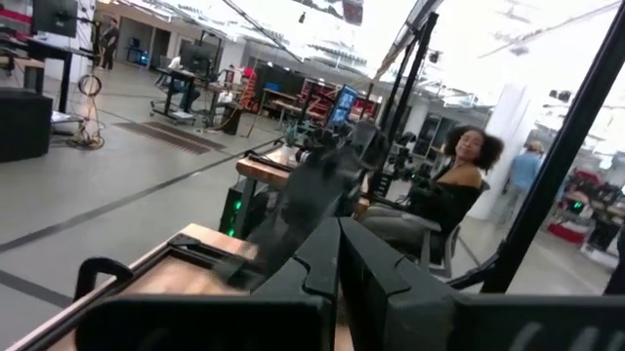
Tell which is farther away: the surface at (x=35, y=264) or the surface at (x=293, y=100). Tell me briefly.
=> Probably the surface at (x=293, y=100).
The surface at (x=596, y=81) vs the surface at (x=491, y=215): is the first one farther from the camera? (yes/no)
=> no
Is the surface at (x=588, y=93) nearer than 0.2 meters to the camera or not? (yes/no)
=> no
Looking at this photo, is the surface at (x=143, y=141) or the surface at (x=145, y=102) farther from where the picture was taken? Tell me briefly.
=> The surface at (x=145, y=102) is further.
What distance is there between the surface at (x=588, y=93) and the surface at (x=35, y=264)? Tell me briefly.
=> Estimated: 2.47 meters.
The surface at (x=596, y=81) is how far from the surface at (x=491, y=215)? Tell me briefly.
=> Around 4.95 meters.
